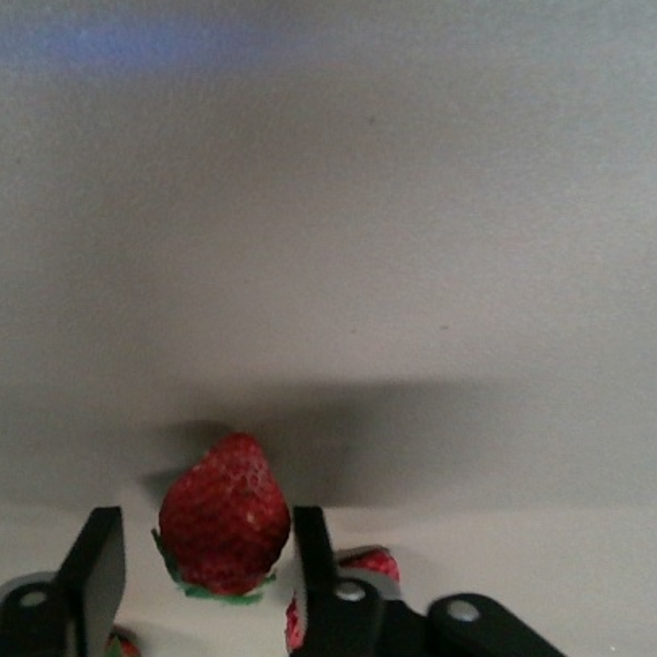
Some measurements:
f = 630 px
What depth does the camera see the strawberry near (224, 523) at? 0.139 metres.
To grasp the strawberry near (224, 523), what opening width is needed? 0.033 metres.
